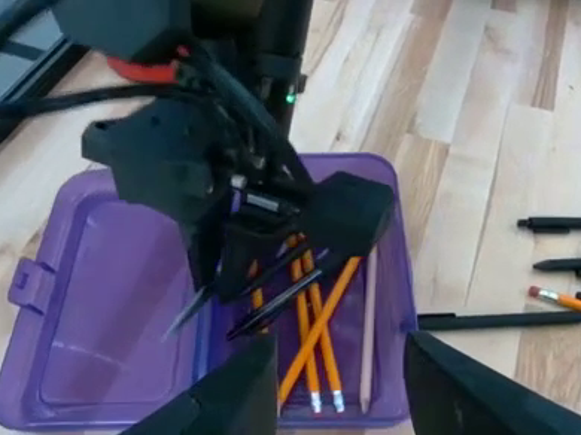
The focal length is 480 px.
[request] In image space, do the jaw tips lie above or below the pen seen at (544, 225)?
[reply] Below.
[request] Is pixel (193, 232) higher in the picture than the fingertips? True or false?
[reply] True.
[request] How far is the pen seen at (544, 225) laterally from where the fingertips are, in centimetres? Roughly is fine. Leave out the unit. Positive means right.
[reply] +19
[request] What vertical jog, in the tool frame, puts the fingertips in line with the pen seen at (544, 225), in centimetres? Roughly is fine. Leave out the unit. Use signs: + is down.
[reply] +5
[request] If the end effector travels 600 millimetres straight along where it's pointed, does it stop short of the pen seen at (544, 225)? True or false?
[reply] False.
